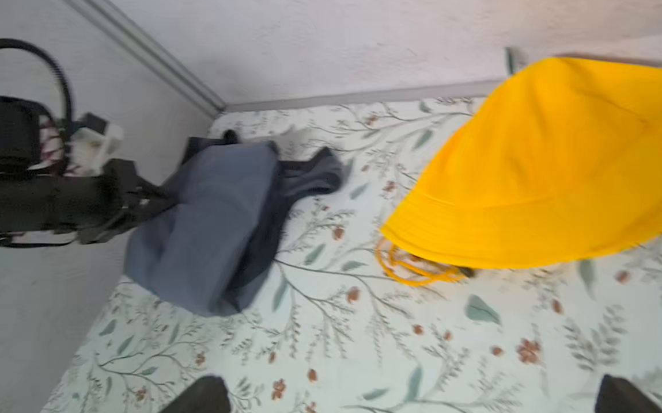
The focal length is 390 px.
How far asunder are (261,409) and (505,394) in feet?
0.78

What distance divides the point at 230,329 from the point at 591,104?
43.5 cm

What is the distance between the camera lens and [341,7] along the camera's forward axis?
44.7 centimetres

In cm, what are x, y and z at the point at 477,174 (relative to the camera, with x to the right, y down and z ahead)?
(13.6, -2.8, 33.4)

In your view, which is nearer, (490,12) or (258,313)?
(490,12)

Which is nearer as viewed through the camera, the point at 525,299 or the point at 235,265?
the point at 525,299

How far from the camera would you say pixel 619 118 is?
0.892 feet

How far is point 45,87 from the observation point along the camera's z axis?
65.8 centimetres

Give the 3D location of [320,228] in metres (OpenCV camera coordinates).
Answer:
(-0.007, 0.022, 0.465)

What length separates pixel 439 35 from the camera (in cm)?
41.4

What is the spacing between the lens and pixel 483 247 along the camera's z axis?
11.96 inches

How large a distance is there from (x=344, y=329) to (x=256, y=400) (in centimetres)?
11.0

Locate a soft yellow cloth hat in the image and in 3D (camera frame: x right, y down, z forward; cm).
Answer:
(583, 167), at (20.5, -2.9, 27.7)

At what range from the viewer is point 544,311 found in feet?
0.88

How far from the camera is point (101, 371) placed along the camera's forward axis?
0.59 m

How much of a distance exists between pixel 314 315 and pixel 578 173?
28.0 centimetres

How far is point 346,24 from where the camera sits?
1.534 feet
